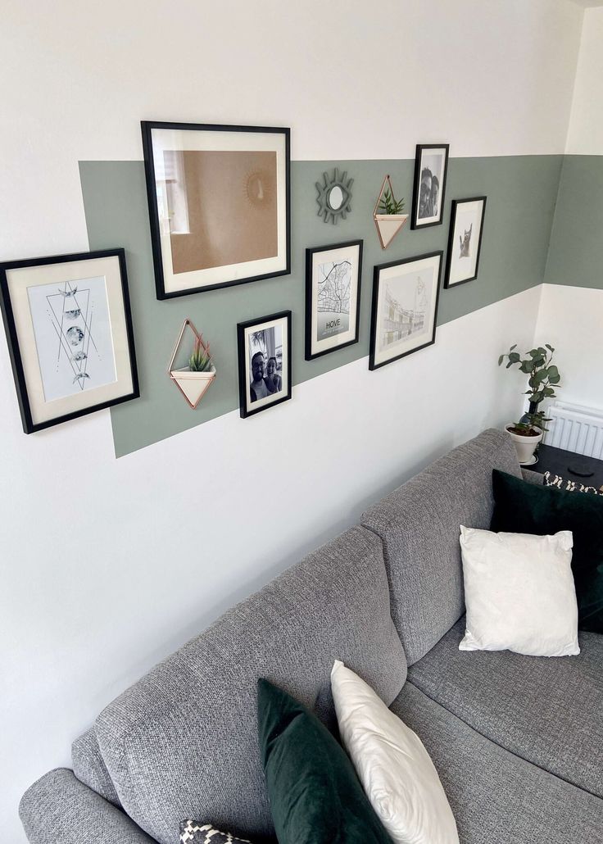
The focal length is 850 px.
Q: In this image, is the white throw pillow near x=519, y=592 narrower than 0.2 m?
A: no
